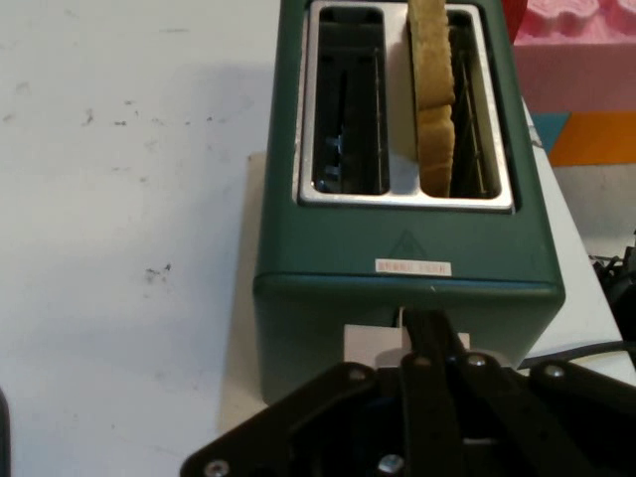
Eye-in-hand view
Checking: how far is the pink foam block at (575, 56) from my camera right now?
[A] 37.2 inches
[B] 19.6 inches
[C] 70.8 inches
[A] 37.2 inches
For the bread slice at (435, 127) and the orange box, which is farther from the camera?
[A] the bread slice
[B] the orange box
[B] the orange box
